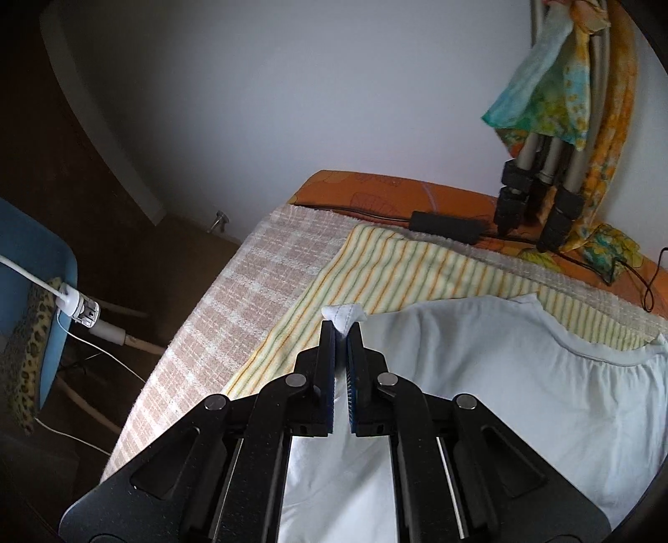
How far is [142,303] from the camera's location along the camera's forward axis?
850 millimetres

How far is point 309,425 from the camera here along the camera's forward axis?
0.062 m

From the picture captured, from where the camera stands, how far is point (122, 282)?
983 millimetres

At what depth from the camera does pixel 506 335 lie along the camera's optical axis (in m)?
0.149

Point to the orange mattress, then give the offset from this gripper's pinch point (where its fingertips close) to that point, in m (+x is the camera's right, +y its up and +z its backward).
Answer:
(376, 188), offset (0.050, 0.129, -0.173)

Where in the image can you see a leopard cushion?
(29,354)

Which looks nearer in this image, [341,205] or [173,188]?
[341,205]

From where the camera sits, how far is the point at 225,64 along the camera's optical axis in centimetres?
26.6

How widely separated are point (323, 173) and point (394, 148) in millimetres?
121

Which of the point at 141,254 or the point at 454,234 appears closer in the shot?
the point at 454,234

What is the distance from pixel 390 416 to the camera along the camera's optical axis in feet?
0.207

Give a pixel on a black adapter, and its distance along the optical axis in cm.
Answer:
(447, 224), 22.6 cm

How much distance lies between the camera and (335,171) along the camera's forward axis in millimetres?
351

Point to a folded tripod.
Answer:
(564, 207)

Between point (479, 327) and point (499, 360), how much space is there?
2.9cm

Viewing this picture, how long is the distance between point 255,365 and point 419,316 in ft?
0.452

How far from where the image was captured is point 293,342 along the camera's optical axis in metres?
0.200

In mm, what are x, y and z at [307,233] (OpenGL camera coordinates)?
(-29, 33, -276)

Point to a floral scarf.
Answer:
(542, 100)

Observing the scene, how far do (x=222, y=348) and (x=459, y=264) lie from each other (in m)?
0.224

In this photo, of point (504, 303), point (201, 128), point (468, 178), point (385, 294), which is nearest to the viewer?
point (504, 303)

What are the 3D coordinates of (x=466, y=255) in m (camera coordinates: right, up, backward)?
(0.116, 0.007, -0.204)
